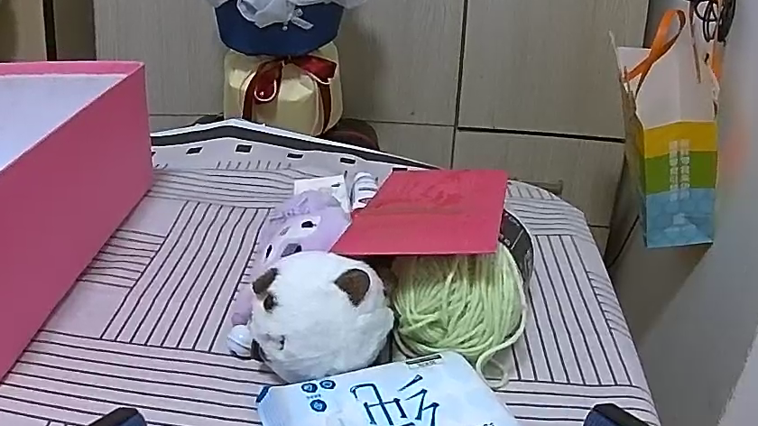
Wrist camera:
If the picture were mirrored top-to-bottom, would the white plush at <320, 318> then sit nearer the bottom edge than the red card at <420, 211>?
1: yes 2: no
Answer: 2
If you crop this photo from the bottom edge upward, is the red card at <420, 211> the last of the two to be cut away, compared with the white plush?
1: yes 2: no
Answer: 1
